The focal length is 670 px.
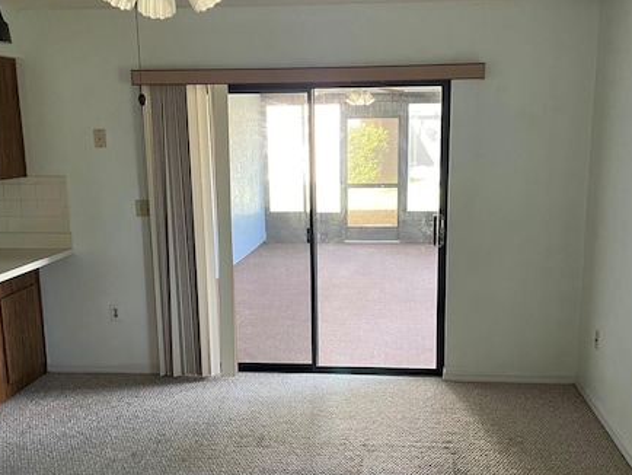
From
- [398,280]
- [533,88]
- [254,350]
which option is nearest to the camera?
[533,88]

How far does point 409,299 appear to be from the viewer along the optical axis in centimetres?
566

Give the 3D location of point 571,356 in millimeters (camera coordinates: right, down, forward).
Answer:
(1639, 761, 4218)

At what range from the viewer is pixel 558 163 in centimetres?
406

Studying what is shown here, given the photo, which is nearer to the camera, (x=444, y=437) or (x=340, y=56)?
(x=444, y=437)

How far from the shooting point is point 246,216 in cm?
492

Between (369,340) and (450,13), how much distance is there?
7.83ft

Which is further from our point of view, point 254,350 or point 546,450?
point 254,350

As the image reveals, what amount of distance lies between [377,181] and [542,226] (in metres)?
1.19

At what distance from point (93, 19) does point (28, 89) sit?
2.03 feet

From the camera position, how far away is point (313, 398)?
4045mm

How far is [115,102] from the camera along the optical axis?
14.2ft

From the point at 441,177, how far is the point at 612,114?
1.03 m

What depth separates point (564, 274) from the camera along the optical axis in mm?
4154

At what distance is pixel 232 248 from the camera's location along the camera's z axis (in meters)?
4.40

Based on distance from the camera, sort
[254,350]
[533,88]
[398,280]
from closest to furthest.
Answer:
[533,88] < [254,350] < [398,280]

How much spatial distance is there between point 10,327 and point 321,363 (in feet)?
6.62

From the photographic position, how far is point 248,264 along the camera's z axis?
17.5ft

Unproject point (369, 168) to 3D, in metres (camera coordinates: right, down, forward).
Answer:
(0.37, -0.48, 4.70)

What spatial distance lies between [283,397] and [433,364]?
1.13 meters

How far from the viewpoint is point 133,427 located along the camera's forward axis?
12.1 feet

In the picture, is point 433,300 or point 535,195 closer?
point 535,195

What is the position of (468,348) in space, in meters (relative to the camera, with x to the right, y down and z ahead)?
(0.99, 0.73, 4.31)
